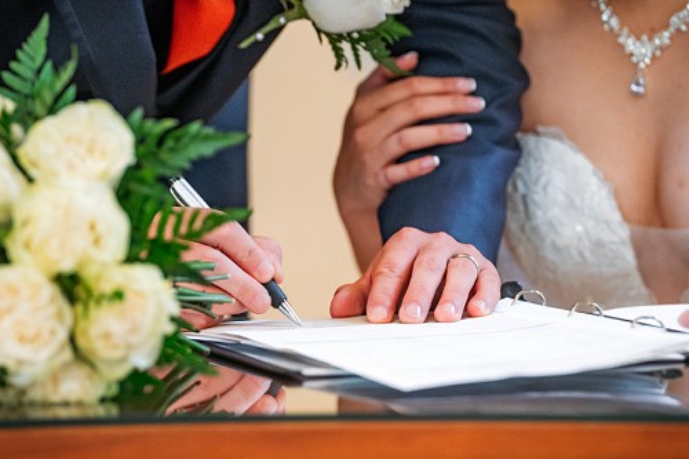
sensor-to-silver pen at pixel (199, 201) distance (m) ... 1.09
